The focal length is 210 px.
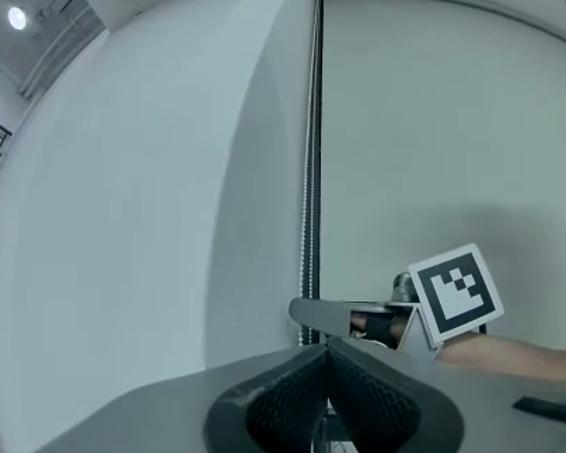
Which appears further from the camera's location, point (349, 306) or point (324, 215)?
point (324, 215)

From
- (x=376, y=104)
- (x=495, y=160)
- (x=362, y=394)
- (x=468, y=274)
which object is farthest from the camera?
(x=376, y=104)

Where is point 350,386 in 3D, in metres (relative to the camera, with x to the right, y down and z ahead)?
(0.027, 0.069, 0.073)

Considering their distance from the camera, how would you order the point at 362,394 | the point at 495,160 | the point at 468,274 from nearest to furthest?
the point at 362,394
the point at 468,274
the point at 495,160

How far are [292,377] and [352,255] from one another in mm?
232

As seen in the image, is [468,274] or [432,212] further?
[432,212]

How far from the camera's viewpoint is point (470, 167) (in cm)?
26.4

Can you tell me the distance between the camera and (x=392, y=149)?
1.035 ft

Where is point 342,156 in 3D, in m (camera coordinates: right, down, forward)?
(0.097, -0.120, 0.338)

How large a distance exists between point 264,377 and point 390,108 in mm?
450

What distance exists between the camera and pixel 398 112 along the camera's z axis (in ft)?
1.11

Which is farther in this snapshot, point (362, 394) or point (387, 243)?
point (387, 243)

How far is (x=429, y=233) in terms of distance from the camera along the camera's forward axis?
25.6cm

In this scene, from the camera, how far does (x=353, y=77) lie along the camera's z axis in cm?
40.0

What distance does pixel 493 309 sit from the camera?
0.359 ft

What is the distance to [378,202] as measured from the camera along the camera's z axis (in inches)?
11.56

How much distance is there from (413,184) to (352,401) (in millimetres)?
312

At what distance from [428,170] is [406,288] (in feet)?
0.70

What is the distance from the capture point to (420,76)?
1.168 ft

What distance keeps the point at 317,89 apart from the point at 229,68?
0.30 metres

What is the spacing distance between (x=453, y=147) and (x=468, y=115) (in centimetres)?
10.7

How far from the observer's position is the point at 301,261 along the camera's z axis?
320 mm

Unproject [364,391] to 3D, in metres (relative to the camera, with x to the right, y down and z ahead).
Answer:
(0.030, 0.065, 0.064)
